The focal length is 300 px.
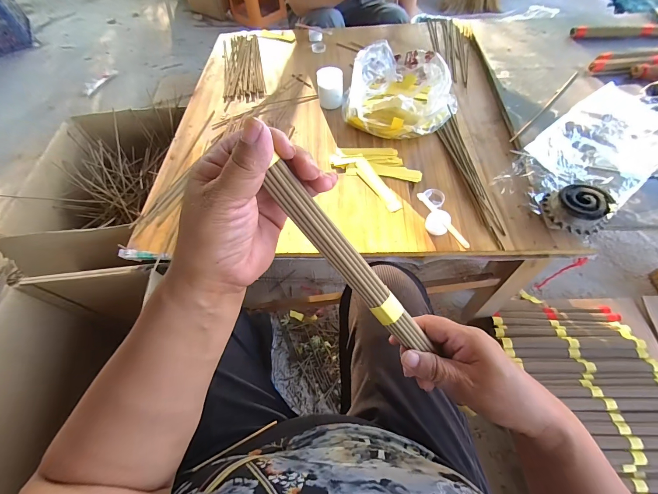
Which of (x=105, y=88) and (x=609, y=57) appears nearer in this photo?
(x=609, y=57)

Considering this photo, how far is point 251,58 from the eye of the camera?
2.676ft

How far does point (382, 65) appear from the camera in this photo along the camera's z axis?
0.679 m

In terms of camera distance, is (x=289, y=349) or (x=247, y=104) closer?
(x=247, y=104)

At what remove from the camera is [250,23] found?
1.771 metres

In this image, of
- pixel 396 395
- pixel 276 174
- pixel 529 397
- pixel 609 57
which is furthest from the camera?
pixel 609 57

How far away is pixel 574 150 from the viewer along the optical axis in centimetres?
53.5

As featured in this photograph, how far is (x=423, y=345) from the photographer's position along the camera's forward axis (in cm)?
25.4

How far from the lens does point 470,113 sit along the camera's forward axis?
658 millimetres

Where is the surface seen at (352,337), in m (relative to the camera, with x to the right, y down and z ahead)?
(0.035, 0.137, 0.461)

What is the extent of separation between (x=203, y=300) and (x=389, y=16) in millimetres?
1067

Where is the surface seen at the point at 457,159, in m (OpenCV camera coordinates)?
(0.247, -0.168, 0.584)

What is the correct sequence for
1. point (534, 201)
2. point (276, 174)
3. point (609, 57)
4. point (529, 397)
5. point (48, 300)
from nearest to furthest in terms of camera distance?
point (276, 174) → point (529, 397) → point (534, 201) → point (48, 300) → point (609, 57)

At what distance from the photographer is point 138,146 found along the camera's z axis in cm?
80.1

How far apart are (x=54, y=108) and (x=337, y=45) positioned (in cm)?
147.7

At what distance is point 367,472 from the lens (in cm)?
22.5

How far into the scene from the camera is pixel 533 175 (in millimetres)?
528

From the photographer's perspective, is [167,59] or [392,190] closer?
[392,190]

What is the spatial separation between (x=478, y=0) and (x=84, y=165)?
208.3cm

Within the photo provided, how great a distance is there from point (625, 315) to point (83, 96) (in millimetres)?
2293

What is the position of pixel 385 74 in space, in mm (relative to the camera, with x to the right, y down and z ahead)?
(125, -382, 674)

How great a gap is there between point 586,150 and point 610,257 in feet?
1.932

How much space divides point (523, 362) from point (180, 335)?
0.745m
